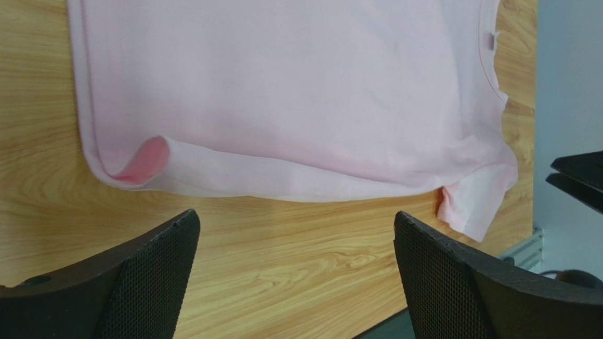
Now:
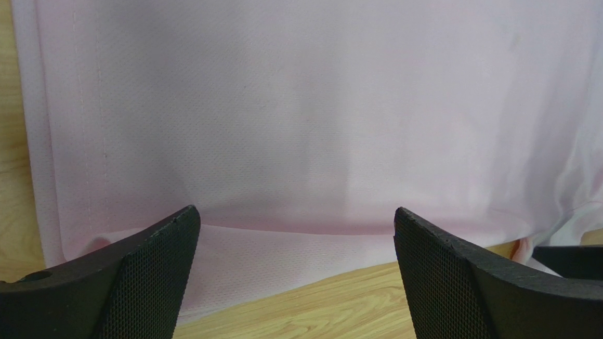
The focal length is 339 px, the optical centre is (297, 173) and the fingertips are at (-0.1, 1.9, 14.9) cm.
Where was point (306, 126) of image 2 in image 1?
[260, 101]
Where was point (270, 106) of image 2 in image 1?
[233, 86]
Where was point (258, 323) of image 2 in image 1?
[232, 275]
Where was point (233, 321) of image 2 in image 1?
[212, 271]
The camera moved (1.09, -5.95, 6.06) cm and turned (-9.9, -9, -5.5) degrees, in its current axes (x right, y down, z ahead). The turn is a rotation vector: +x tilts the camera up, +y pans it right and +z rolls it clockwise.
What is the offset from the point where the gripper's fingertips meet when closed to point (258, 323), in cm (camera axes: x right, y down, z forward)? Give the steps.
Same point in image 1: (232, 275)
Lens distortion: small
Corrected for the turn = (232, 275) rotated by (9.9, 9, 5.5) degrees = (281, 209)
Disparity in y = 209 − 323 = -114 px
Pixels from centre = 209 − 173 = 36 px
Depth = (focal length × move down − pixels from centre × move ahead) / disparity = (339 × (-5.95) − 36 × 6.06) / (-114) = (-2017.05 − 218.16) / (-114) = -2235.21 / (-114) = 19.6 cm
Right of the camera = (x − centre x) × depth / focal length = (258 − 297) × 19.6 / 339 = -2.3 cm
Down from the camera = (y − centre y) × depth / focal length = (323 − 173) × 19.6 / 339 = 8.7 cm
From the fingertips = (right, down, depth) − fingertips = (-2.3, 8.7, 19.6) − (-0.1, 1.9, 14.9) = (-2.2, 6.8, 4.7) cm
Would closing now pinch that exact spot? no
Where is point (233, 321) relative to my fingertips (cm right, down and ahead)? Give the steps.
Same point in image 1: (212, 271)
Lens distortion: small
Corrected for the turn = (212, 271) rotated by (9.9, 9, 5.5) degrees = (263, 203)
Disparity in y = 203 − 321 = -118 px
Pixels from centre = 203 − 173 = 30 px
Depth = (focal length × move down − pixels from centre × move ahead) / disparity = (339 × (-5.95) − 30 × 6.06) / (-118) = (-2017.05 − 181.8) / (-118) = -2198.85 / (-118) = 18.6 cm
Right of the camera = (x − centre x) × depth / focal length = (233 − 297) × 18.6 / 339 = -3.5 cm
Down from the camera = (y − centre y) × depth / focal length = (321 − 173) × 18.6 / 339 = 8.1 cm
From the fingertips = (right, down, depth) − fingertips = (-3.5, 8.1, 18.6) − (-0.1, 1.9, 14.9) = (-3.4, 6.2, 3.7) cm
Would closing now pinch that exact spot? no
